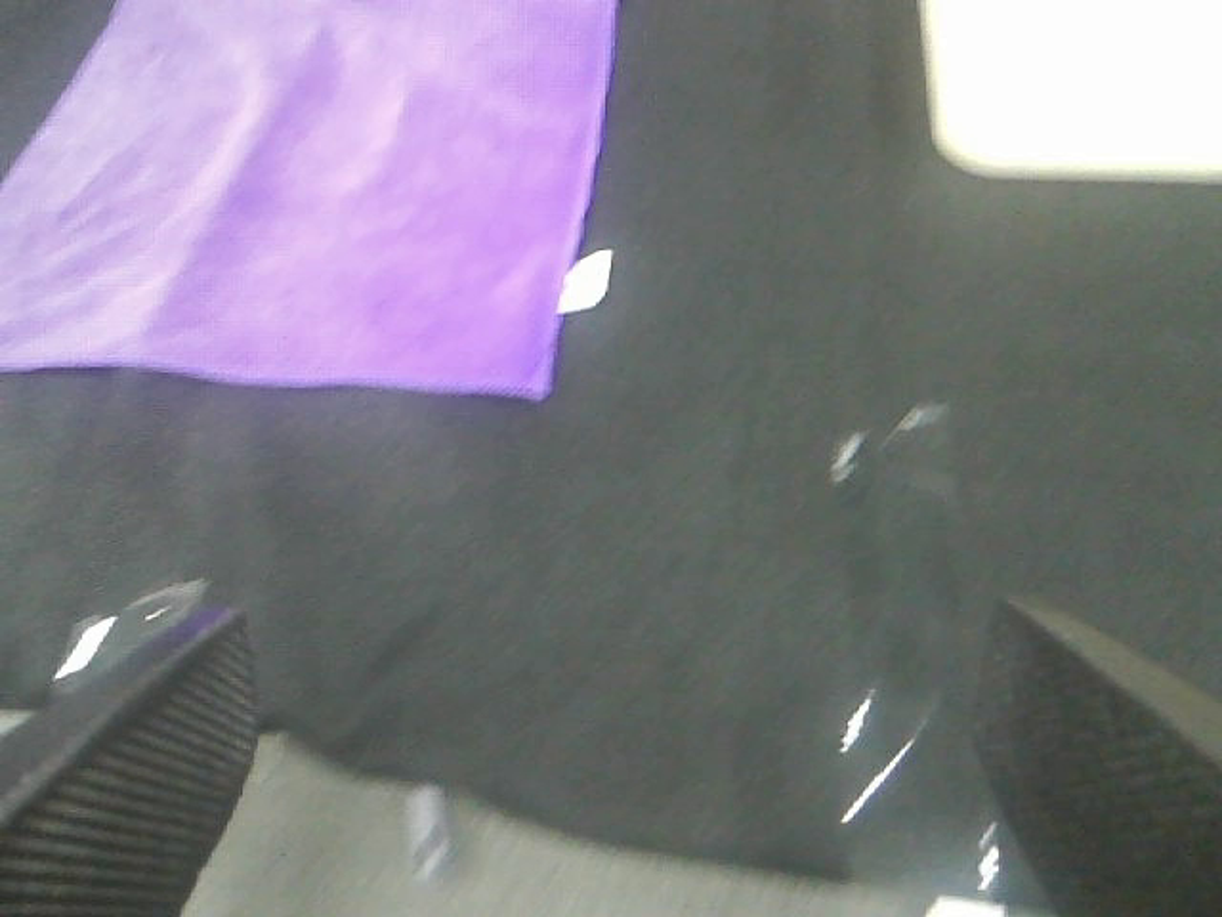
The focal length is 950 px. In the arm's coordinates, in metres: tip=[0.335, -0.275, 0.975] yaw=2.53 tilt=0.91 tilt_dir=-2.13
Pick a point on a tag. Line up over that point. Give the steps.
Tag: pixel (587, 281)
Spot straight below the gripper: (645, 878)
Gap right in the picture ≈ -0.021 m
Gap up in the picture ≈ 0.251 m
Picture right, in the arm's axes = (cos(yaw), sin(yaw)) = (cos(2.53), sin(2.53)) = (-0.819, 0.574)
Picture up, in the arm's axes = (-sin(yaw), cos(yaw)) = (-0.574, -0.819)
Move = gap right × picture right + gap up × picture up = -0.021 × (-0.819, 0.574) + 0.251 × (-0.574, -0.819) = (-0.127, -0.218) m
Goal = tip + move = (0.335, -0.275) + (-0.127, -0.218) = (0.208, -0.493) m
Distance to move = √((-0.127)² + (-0.218)²) = 0.252 m
Already lined up (within 0.02 m)? 0.252 ≥ 0.02, so no
